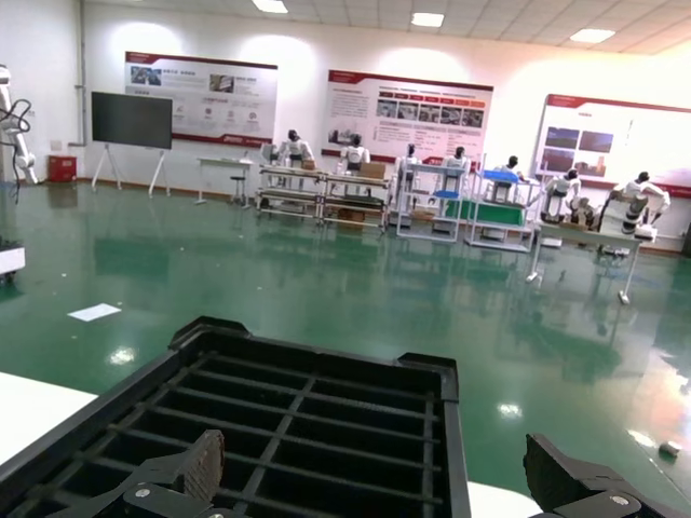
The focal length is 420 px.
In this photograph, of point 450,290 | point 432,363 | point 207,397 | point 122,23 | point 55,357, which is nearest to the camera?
point 207,397

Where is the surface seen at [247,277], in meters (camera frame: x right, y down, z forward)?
(-0.909, 0.147, 3.855)

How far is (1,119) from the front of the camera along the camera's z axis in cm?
265.9

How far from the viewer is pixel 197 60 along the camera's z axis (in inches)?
302.22

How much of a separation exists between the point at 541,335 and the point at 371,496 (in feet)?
10.969

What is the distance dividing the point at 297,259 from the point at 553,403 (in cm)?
308.0

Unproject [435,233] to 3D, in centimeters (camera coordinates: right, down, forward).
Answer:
(147.6, -47.3, 712.1)

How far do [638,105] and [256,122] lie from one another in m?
6.479

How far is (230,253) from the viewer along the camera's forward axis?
4.644 meters

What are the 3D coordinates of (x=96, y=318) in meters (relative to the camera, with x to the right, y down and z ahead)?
(-1.569, 0.358, 2.622)

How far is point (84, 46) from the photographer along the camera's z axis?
783.6cm

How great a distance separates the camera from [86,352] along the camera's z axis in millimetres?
2206

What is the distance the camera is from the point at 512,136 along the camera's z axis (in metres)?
7.194

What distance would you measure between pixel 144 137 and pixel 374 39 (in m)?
4.518

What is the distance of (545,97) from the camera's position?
7025 mm

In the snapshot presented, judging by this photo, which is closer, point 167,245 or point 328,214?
point 167,245

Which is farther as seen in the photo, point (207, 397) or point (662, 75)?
point (662, 75)

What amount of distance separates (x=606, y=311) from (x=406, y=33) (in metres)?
5.552

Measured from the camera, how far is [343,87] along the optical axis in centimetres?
748.0

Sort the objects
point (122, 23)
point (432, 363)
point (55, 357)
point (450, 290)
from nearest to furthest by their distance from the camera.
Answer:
point (432, 363), point (55, 357), point (450, 290), point (122, 23)

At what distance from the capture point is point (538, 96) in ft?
23.085

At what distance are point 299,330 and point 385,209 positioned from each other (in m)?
4.554

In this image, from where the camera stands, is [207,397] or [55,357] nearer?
[207,397]
